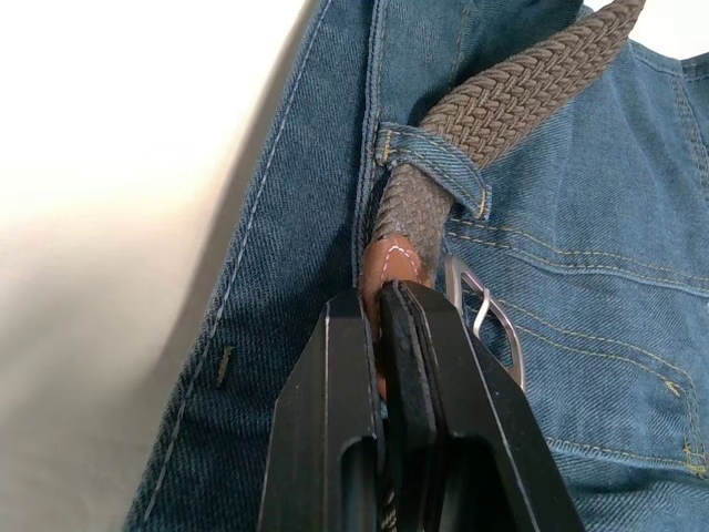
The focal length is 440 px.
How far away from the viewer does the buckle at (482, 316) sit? It's 4.8 inches away.
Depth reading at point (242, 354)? Somewhere near 3.8 inches.
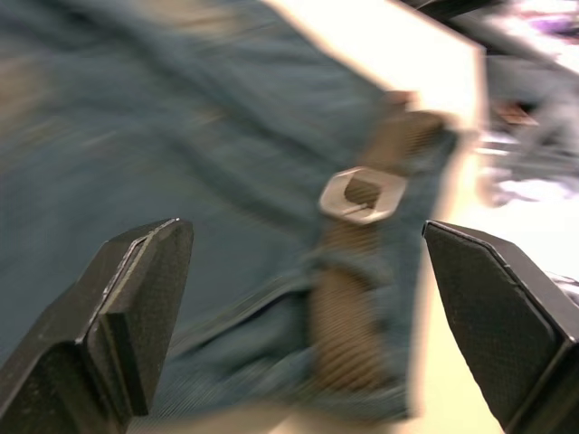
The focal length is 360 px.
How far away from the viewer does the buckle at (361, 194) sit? It's 10.0 inches away.
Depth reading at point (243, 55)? Somewhere near 13.7 inches.
